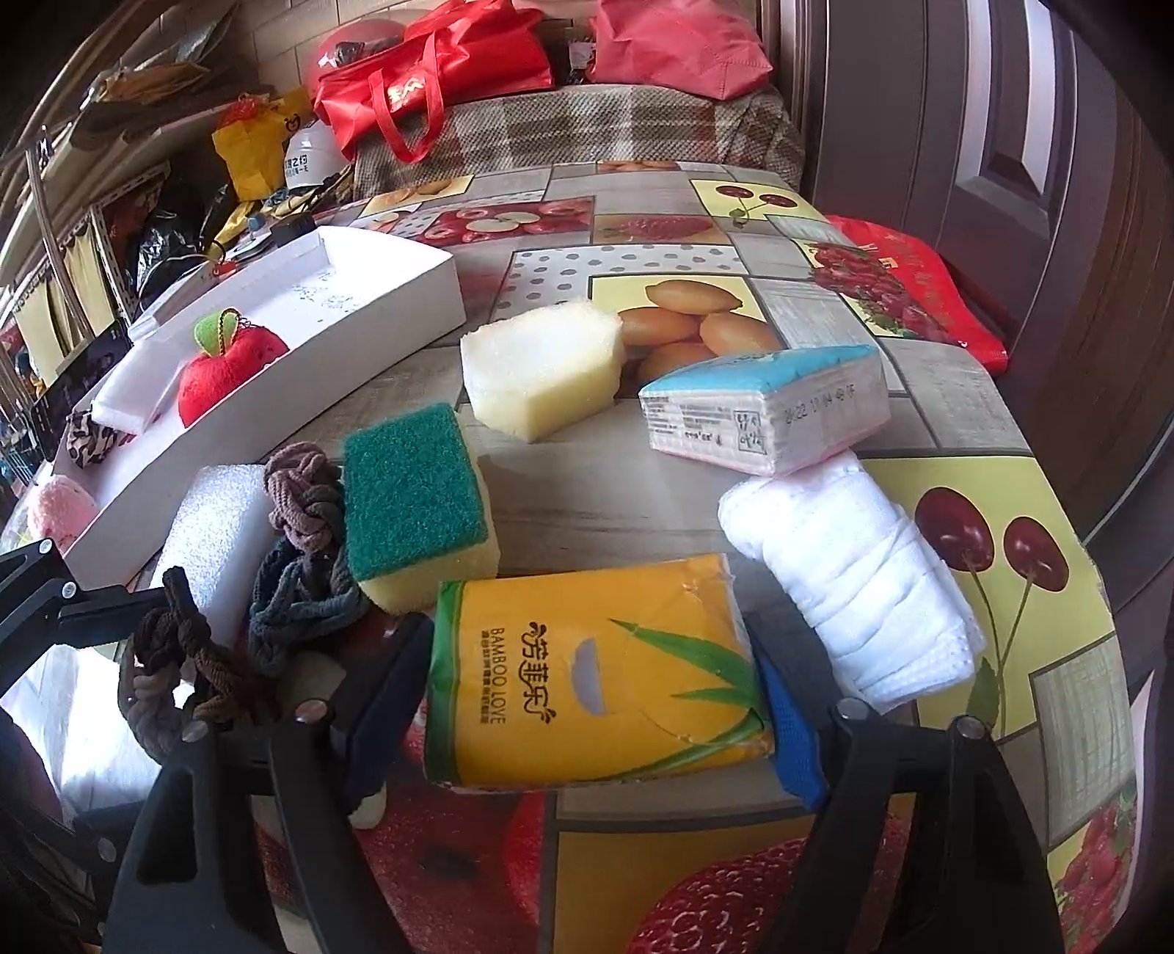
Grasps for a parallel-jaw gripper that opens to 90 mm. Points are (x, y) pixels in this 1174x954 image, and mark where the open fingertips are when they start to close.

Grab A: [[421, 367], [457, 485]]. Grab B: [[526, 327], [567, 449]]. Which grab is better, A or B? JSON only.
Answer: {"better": "B", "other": "misses"}

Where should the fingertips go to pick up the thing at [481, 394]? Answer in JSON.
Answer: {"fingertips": [[444, 396], [651, 360]]}

